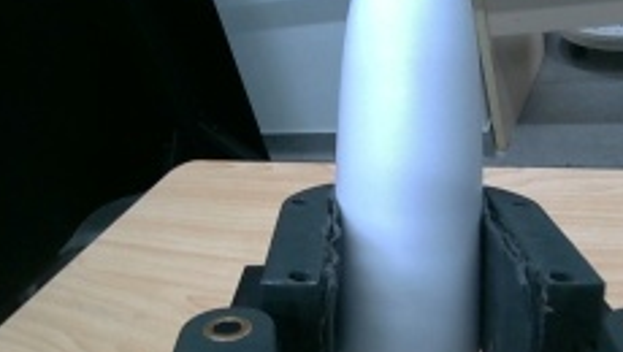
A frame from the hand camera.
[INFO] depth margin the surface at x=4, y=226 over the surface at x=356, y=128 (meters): 1.122
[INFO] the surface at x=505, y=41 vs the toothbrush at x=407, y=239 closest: toothbrush at x=407, y=239
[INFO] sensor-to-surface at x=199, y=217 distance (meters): 0.535
